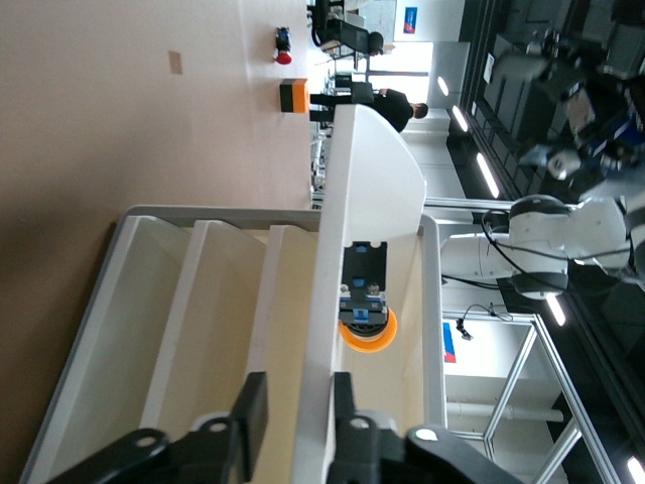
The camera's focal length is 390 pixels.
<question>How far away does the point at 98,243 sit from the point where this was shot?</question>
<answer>About 0.332 metres.</answer>
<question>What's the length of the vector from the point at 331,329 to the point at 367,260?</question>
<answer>About 0.136 metres.</answer>
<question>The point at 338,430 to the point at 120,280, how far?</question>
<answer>About 0.285 metres.</answer>
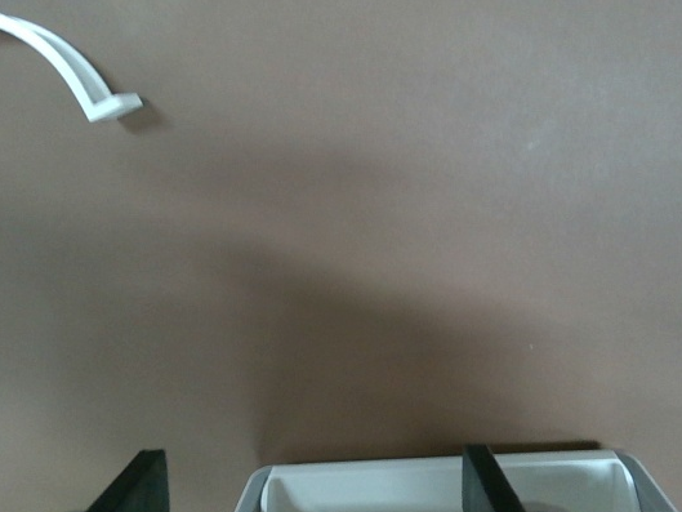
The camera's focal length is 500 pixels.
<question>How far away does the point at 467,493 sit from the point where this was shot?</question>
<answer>About 0.138 metres.</answer>
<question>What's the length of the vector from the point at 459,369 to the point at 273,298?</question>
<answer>About 0.139 metres.</answer>
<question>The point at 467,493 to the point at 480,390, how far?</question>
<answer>About 0.223 metres.</answer>
